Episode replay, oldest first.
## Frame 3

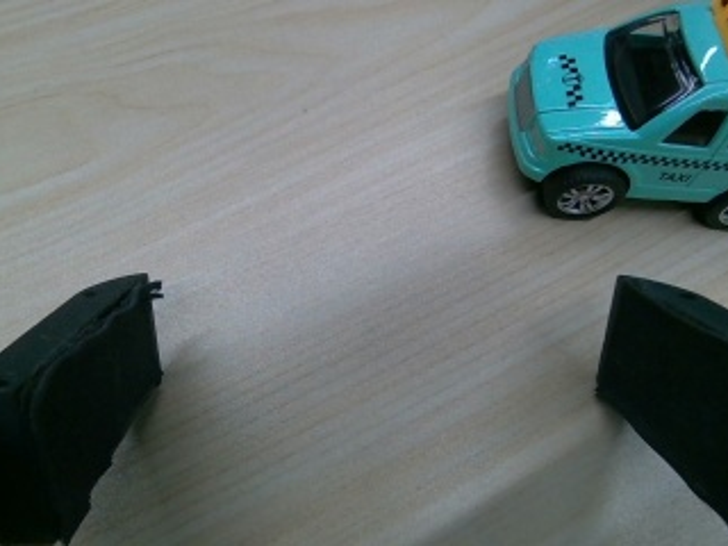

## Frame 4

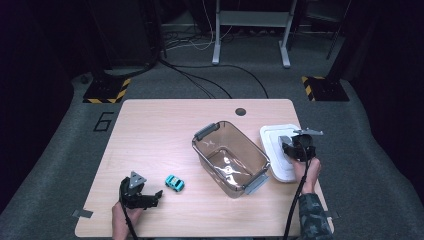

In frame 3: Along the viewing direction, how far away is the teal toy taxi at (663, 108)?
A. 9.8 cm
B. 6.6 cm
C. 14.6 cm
A
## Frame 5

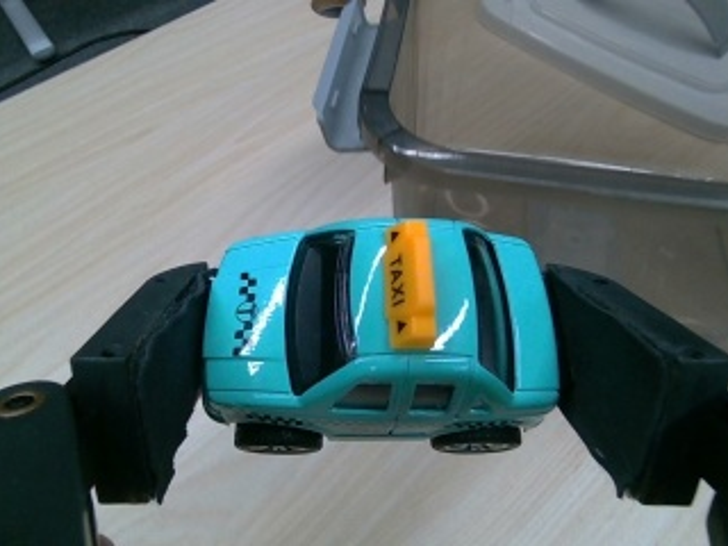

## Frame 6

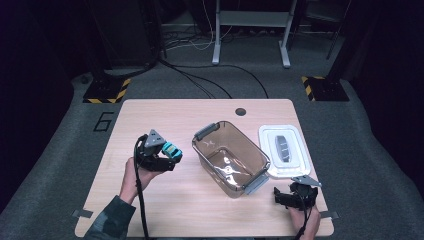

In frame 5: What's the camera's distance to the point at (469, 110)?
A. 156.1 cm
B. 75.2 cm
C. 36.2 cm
C
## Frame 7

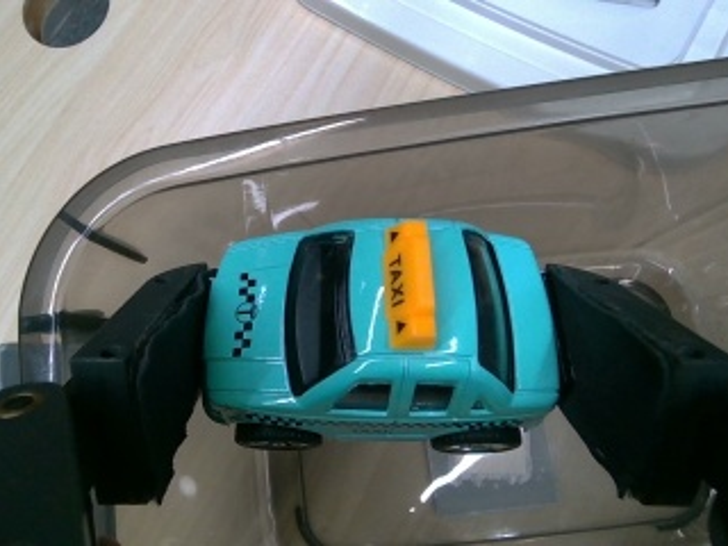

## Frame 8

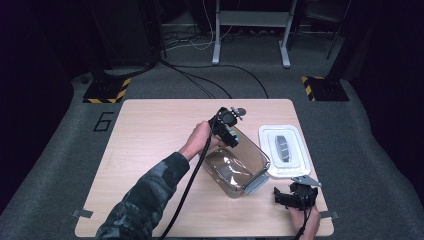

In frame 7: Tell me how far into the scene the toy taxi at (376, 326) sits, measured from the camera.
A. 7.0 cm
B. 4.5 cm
A
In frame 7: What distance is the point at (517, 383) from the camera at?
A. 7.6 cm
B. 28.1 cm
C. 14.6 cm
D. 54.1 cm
A
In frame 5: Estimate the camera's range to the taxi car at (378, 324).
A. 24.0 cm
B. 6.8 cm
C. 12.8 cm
B
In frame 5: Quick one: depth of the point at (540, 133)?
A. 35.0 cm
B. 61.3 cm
A
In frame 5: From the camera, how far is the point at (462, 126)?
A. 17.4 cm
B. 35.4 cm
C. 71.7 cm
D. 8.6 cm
B
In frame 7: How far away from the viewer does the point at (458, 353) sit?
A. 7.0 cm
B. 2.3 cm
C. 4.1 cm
A
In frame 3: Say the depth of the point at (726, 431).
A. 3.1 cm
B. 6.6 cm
B
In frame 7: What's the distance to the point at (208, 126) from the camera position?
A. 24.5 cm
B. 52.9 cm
A
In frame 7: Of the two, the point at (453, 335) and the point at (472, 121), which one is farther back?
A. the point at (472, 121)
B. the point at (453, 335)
A
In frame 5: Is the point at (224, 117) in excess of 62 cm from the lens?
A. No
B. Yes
A
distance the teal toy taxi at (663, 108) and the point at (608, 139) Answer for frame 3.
1.1 cm
